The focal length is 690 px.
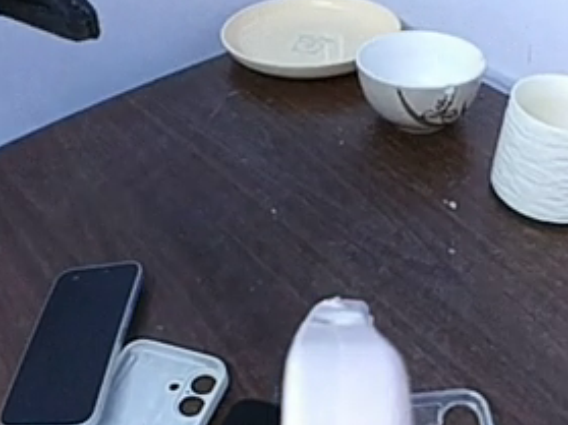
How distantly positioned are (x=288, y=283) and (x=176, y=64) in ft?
1.401

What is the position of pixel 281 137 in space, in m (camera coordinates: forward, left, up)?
(0.631, 0.002, 0.069)

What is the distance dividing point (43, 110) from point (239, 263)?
363 millimetres

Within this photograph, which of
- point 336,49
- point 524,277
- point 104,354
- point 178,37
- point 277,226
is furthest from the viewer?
point 178,37

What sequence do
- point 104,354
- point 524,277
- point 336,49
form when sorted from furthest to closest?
point 336,49 → point 524,277 → point 104,354

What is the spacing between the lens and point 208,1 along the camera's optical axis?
0.805 metres

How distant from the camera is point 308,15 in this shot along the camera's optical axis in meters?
0.807

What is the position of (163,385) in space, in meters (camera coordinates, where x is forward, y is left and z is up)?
(0.420, 0.076, -0.107)

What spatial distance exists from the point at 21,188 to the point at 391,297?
0.354 metres

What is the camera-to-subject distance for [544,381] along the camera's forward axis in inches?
15.74

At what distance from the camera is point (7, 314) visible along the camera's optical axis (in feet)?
1.581

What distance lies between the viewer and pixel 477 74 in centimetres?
57.6

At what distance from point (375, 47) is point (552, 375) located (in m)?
0.355

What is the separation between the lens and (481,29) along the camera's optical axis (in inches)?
28.06

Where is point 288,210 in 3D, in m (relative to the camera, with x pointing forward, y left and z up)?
(0.549, -0.003, 0.002)

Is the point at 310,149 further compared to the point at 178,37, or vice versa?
the point at 178,37

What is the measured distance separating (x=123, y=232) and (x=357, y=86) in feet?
0.952

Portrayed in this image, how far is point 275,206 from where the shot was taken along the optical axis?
553mm

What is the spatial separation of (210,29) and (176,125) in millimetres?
216

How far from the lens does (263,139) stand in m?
0.632

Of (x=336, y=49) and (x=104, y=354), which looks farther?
(x=336, y=49)

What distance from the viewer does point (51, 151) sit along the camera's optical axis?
2.125 ft

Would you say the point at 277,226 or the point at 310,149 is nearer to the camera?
the point at 277,226
